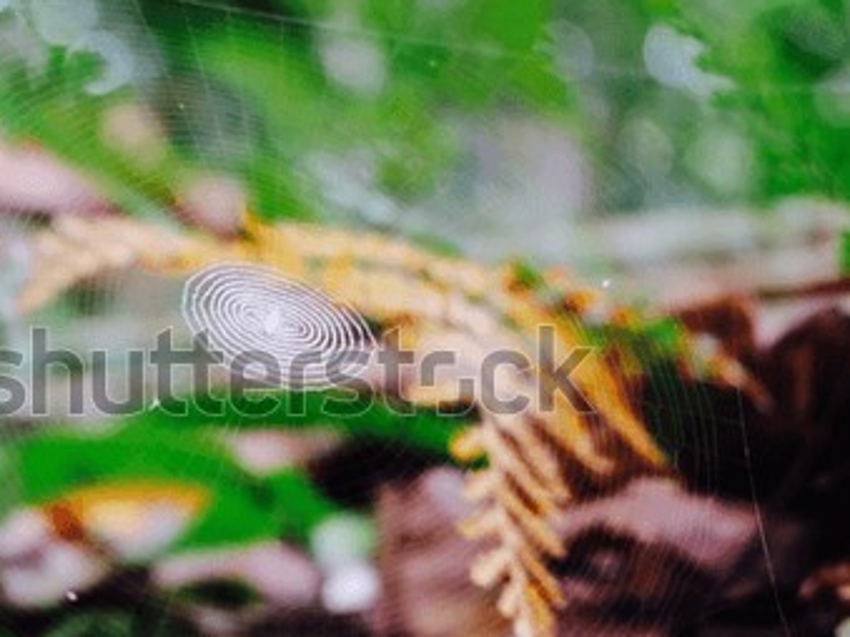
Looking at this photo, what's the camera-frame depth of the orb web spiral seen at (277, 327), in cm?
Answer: 38.4 cm
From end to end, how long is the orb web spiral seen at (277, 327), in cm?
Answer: 3.4 cm
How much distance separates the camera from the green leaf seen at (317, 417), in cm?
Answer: 38.5 cm
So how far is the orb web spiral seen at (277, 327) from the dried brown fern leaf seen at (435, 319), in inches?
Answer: 1.1 in
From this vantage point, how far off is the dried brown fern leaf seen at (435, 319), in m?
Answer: 0.387 m
